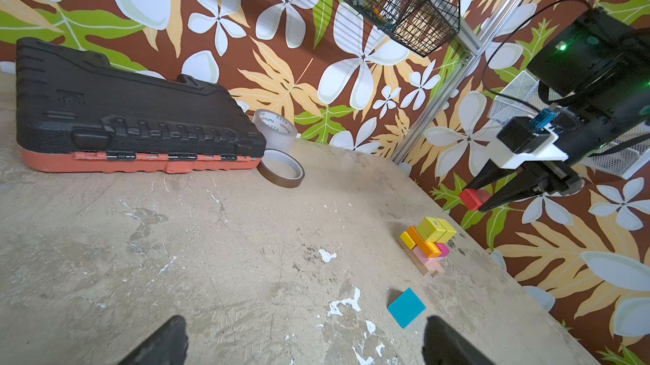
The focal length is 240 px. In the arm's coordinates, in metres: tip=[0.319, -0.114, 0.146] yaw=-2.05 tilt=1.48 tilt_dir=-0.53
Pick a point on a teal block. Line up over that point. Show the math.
Teal block: pixel (407, 306)
Where the gripper would land: below the image
Offset right in the image ≈ 0.209 m
Offset up in the image ≈ 0.139 m
Image right, in the arm's axes = (cos(yaw), sin(yaw)) = (cos(-2.05), sin(-2.05)) = (-0.461, -0.887)
Image up, in the arm's axes = (-sin(yaw), cos(yaw)) = (0.887, -0.461)
Move = offset right · image right + offset up · image up = 0.209 · (-0.461, -0.887) + 0.139 · (0.887, -0.461) = (0.027, -0.249) m
Target = tip + move = (0.319, -0.114) + (0.027, -0.249) = (0.346, -0.363) m
Distance to move = √(0.027² + (-0.249)²) = 0.250 m
Lined up before the move (within 0.02 m)? 0.250 ≥ 0.02, so no
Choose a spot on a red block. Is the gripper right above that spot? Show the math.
Red block: pixel (474, 197)
Where the gripper would land: below the image
Offset right in the image ≈ 0.275 m
Offset up in the image ≈ 0.241 m
Image right, in the arm's axes = (cos(yaw), sin(yaw)) = (cos(-2.05), sin(-2.05)) = (-0.461, -0.887)
Image up, in the arm's axes = (-sin(yaw), cos(yaw)) = (0.887, -0.461)
Move = offset right · image right + offset up · image up = 0.275 · (-0.461, -0.887) + 0.241 · (0.887, -0.461) = (0.087, -0.355) m
Target = tip + move = (0.319, -0.114) + (0.087, -0.355) = (0.406, -0.469) m
Distance to move = √(0.087² + (-0.355)²) = 0.366 m
Lined up (within 0.02 m)? 0.366 ≥ 0.02, so no
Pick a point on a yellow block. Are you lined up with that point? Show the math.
Yellow block: pixel (450, 231)
Where the gripper would land: below the image
Offset right in the image ≈ 0.313 m
Offset up in the image ≈ 0.264 m
Image right, in the arm's axes = (cos(yaw), sin(yaw)) = (cos(-2.05), sin(-2.05)) = (-0.461, -0.887)
Image up, in the arm's axes = (-sin(yaw), cos(yaw)) = (0.887, -0.461)
Move = offset right · image right + offset up · image up = 0.313 · (-0.461, -0.887) + 0.264 · (0.887, -0.461) = (0.090, -0.399) m
Target = tip + move = (0.319, -0.114) + (0.090, -0.399) = (0.409, -0.513) m
Distance to move = √(0.090² + (-0.399)²) = 0.409 m
Lined up (within 0.02 m)? 0.409 ≥ 0.02, so no
